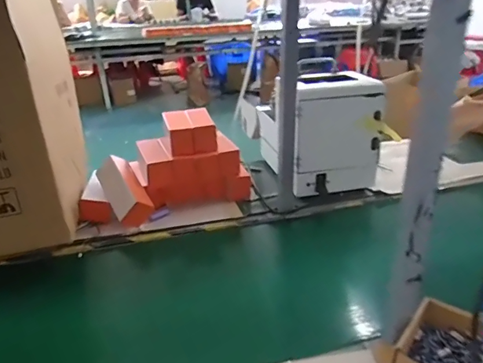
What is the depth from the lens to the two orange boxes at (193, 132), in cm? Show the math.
Edge pixels: (166, 135), (216, 128)
True size across the view ≈ 12.5 cm
Size in the image = √((216 - 166)² + (135 - 128)²) = 50 px
Focal length ≈ 430 px
Depth = focal length × true size / size in the image = 430 × 12.5 / 50 = 107.5 cm
